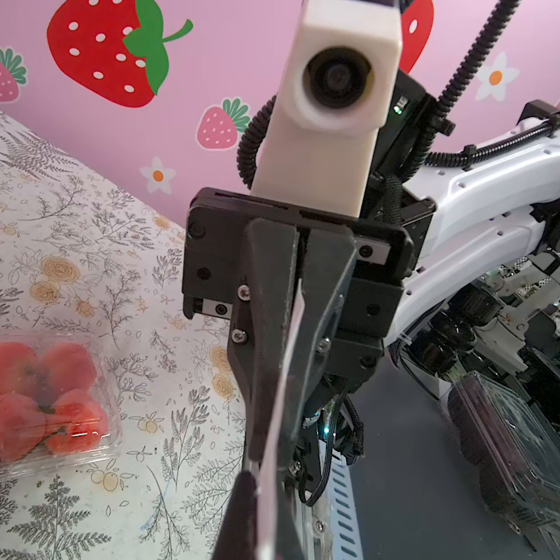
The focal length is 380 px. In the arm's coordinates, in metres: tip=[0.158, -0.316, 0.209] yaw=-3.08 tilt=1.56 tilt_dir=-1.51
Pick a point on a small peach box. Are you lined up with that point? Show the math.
Small peach box: pixel (35, 403)
Where the gripper would land if lowered vertically: (262, 482)
Gap right in the picture: about -0.077 m
Gap up in the picture: about 0.121 m
Picture right, in the arm's axes = (cos(yaw), sin(yaw)) = (cos(-3.08), sin(-3.08)) = (-0.998, -0.062)
Picture up, in the arm's axes = (-sin(yaw), cos(yaw)) = (0.062, -0.998)
Move = gap right * picture right + gap up * picture up = -0.077 * (-0.998, -0.062) + 0.121 * (0.062, -0.998) = (0.084, -0.116) m
Goal = tip + move = (0.158, -0.316) + (0.084, -0.116) = (0.242, -0.432) m
Distance to move = sqrt(0.084^2 + (-0.116)^2) = 0.143 m
Lined up (within 0.02 m)? 0.143 >= 0.02, so no
